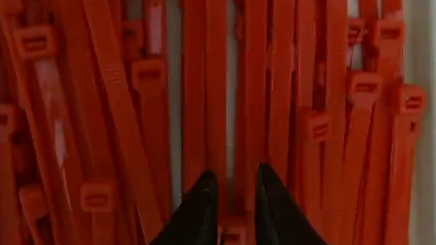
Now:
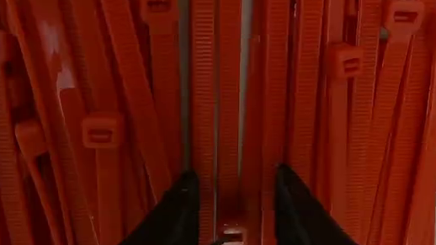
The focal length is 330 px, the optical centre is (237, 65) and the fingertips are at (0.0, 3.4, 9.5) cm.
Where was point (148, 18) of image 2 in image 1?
[139, 87]
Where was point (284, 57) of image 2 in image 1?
[262, 124]
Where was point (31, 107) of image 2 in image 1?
[35, 172]
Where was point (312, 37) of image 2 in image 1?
[286, 106]
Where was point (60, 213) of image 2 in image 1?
out of view
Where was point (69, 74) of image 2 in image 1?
[70, 143]
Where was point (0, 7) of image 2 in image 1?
[11, 85]
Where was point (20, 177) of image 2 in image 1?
[22, 239]
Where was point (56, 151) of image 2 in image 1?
[56, 213]
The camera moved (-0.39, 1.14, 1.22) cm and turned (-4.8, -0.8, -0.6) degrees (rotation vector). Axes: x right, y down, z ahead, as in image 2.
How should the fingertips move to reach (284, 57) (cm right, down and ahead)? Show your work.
Same point in image 1: (262, 124)
Lens distortion: small
Corrected for the turn = (262, 124) rotated by (4.8, 0.8, 0.6) degrees = (266, 96)
Shift in y = 96 − 57 = 39 px
Pixels from centre = 96 − 65 = 31 px
Depth = (focal length × move down − pixels from centre × move ahead) ÷ shift = (330 × 1.14 − 31 × 1.22) ÷ 39 = (376.2 − 37.82) ÷ 39 = 338.38 ÷ 39 = 8.7 cm
Right of the camera = (x − centre x) × depth ÷ focal length = (284 − 237) × 8.7 ÷ 330 = 1.2 cm
Down from the camera = (y − centre y) × depth ÷ focal length = (57 − 65) × 8.7 ÷ 330 = -0.2 cm
From the fingertips = (right, down, depth) − fingertips = (1.2, -0.2, 8.7) − (0.0, 3.4, 9.5) = (1.2, -3.6, -0.8) cm
Between the fingers? no
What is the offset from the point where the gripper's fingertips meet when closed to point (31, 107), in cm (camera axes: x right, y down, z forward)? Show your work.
Same point in image 1: (35, 172)
Lens distortion: small
Corrected for the turn = (35, 172) rotated by (4.8, 0.8, 0.6) degrees = (45, 139)
Shift in y = 139 − 107 = 32 px
Pixels from centre = 139 − 65 = 74 px
Depth = (focal length × move down − pixels from centre × move ahead) ÷ shift = (330 × 1.14 − 74 × 1.22) ÷ 32 = (376.2 − 90.28) ÷ 32 = 285.92 ÷ 32 = 8.9 cm
Right of the camera = (x − centre x) × depth ÷ focal length = (31 − 237) × 8.9 ÷ 330 = -5.6 cm
Down from the camera = (y − centre y) × depth ÷ focal length = (107 − 65) × 8.9 ÷ 330 = 1.1 cm
From the fingertips = (right, down, depth) − fingertips = (-5.6, 1.1, 8.9) − (0.0, 3.4, 9.5) = (-5.6, -2.3, -0.6) cm
Between the fingers? no
